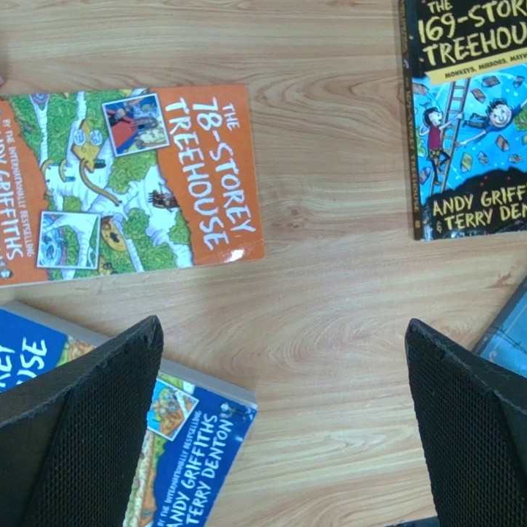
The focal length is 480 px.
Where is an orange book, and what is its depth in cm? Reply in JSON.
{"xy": [107, 181], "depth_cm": 33.0}
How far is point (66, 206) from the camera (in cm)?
32.3
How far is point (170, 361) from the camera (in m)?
0.371
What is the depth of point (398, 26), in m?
0.388
